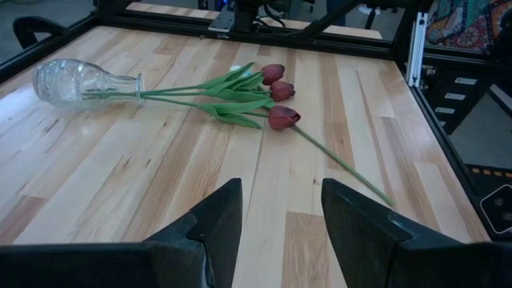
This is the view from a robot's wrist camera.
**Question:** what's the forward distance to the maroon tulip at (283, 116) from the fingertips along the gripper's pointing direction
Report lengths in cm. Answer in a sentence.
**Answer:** The gripper's remaining advance to be level with the maroon tulip at (283, 116) is 28.1 centimetres.

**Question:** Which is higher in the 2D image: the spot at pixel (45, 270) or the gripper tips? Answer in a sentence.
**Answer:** The gripper tips are higher in the 2D image.

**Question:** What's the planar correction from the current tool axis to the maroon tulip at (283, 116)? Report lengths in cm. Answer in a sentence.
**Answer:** Aligning the claw with the maroon tulip at (283, 116) in the tool frame takes 2.6 centimetres right and 3.4 centimetres down.

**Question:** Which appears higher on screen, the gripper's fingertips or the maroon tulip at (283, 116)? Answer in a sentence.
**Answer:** The maroon tulip at (283, 116) is higher in the photo.

